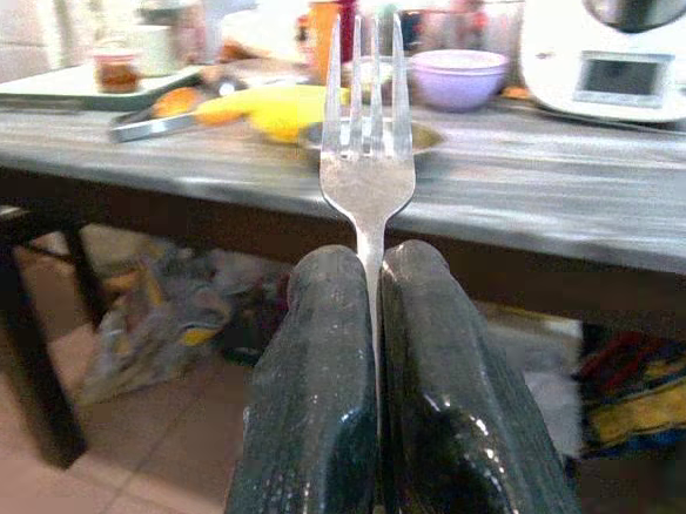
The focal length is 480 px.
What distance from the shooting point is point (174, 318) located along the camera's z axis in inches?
41.06

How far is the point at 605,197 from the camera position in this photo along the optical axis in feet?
1.48

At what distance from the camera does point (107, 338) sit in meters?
1.13

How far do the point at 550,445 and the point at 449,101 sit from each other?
0.71m

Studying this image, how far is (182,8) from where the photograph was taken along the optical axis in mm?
964

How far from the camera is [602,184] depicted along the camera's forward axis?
47.7 cm

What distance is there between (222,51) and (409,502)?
2.911 feet

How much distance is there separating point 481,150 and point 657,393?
20.81 inches

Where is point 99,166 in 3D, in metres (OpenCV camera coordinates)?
(-0.256, -0.096, 0.495)

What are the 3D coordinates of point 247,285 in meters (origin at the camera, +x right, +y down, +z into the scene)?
(-0.234, 0.069, 1.170)

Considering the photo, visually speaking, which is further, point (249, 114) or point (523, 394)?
point (249, 114)

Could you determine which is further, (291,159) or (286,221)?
(291,159)

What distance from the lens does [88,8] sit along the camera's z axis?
1.13m

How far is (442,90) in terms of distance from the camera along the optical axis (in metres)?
0.71

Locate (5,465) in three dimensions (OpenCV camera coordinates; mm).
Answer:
(-688, 424, 974)

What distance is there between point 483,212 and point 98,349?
1.05 metres

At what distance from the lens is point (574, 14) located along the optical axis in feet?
2.31

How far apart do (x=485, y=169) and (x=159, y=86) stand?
1.913 feet

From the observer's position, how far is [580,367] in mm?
929

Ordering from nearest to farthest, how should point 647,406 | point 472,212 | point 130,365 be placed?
point 472,212
point 647,406
point 130,365

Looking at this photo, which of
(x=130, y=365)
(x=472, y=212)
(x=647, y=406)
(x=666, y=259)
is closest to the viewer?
(x=666, y=259)

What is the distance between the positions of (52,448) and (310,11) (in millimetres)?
961
